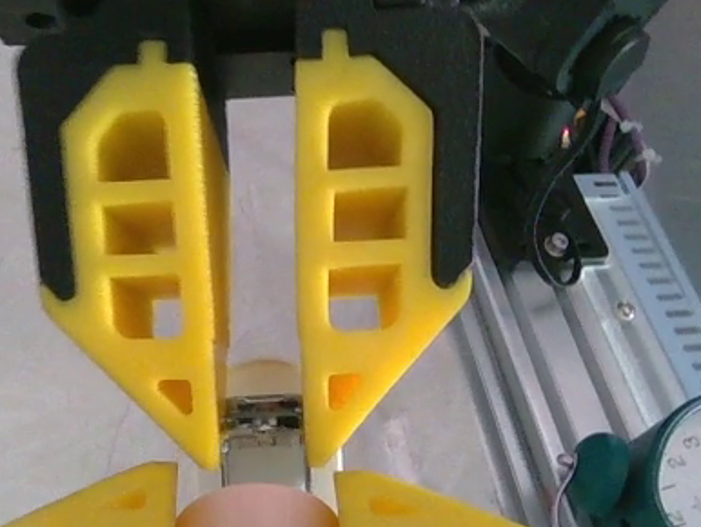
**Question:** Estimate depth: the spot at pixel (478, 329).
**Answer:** around 0.398 m

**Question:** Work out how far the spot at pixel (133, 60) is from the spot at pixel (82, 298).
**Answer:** around 0.036 m

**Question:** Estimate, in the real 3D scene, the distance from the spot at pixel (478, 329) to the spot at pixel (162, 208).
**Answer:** around 0.314 m

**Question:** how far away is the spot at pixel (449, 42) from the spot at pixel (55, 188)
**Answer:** around 0.060 m

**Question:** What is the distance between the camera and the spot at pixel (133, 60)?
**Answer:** around 0.098 m

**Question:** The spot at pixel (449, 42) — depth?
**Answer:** around 0.101 m

